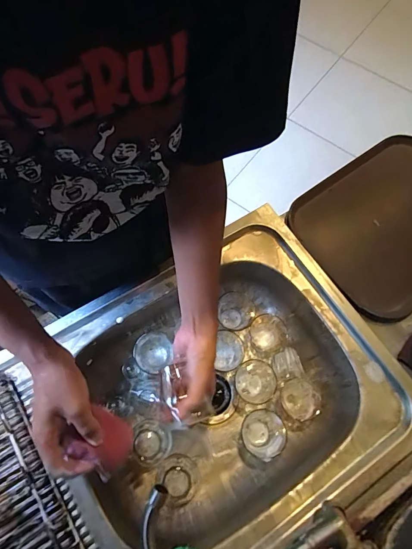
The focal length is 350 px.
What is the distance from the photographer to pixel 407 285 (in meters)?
0.740

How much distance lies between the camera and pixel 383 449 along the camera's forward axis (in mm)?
545

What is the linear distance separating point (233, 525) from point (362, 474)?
0.229m

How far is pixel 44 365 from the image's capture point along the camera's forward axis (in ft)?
1.291

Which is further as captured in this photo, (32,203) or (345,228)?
(345,228)

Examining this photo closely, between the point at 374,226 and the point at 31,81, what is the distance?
0.774 m

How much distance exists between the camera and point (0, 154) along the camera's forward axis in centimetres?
27.4

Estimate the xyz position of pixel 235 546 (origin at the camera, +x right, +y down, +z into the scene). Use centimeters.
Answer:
(4.3, 39.5, 50.2)

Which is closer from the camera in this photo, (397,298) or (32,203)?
(32,203)

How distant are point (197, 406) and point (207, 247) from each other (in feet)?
0.732

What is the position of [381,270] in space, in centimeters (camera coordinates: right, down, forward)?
(39.8, -0.9, 78.5)

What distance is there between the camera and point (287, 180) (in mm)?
1966

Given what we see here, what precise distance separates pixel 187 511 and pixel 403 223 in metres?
0.718

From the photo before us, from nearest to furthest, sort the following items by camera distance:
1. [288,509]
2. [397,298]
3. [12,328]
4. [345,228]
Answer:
[12,328] → [288,509] → [397,298] → [345,228]

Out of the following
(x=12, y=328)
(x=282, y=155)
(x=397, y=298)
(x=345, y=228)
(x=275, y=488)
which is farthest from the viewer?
(x=282, y=155)

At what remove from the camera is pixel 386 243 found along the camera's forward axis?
30.67 inches

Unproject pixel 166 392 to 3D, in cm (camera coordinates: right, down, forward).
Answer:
(-5.7, 17.1, 50.0)

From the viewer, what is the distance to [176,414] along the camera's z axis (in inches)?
18.83

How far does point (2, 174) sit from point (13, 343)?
0.629ft

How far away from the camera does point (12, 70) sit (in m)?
0.203

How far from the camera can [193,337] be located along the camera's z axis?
1.628 feet

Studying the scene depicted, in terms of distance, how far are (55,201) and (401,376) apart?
59.1 cm

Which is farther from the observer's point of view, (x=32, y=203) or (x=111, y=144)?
(x=32, y=203)
